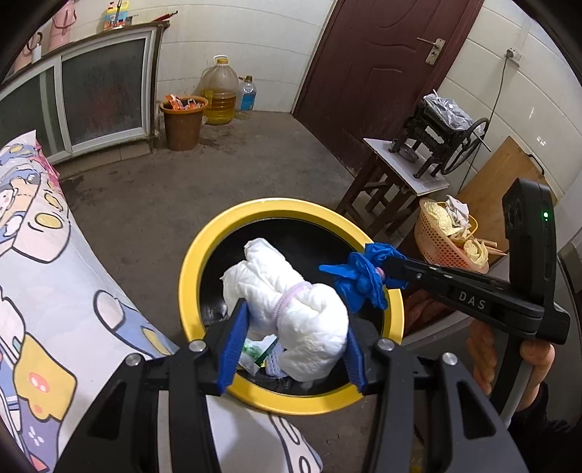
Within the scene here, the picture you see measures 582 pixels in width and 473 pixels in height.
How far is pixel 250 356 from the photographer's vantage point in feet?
1.102

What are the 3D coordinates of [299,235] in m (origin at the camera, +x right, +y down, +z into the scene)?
(0.013, -0.018, 0.342)

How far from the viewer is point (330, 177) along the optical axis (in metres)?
1.312

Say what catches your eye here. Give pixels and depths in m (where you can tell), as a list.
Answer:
- rolled white diaper (291, 291): 0.106 m
- yellow-rimmed black trash bin (189, 273): 0.210 m
- brown bucket (182, 124): 0.936 m
- glove (364, 277): 0.187 m
- cartoon-print cloth (40, 298)

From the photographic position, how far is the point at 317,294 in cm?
9.9

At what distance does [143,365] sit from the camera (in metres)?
0.060

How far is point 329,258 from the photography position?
35.4 cm

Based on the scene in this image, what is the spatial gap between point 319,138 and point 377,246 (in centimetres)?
164.3

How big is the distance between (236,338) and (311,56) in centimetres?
203.5

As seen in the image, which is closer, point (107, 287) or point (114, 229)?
point (107, 287)

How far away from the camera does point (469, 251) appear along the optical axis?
1.922ft

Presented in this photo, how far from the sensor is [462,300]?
4.23 inches

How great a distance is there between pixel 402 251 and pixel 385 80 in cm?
99.5

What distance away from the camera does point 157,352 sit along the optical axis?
0.154m

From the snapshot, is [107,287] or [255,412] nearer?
[255,412]

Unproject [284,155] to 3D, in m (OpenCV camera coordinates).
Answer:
(-0.042, -0.578, 1.314)

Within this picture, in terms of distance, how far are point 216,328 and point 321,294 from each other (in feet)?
0.165

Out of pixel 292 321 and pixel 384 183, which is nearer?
pixel 292 321
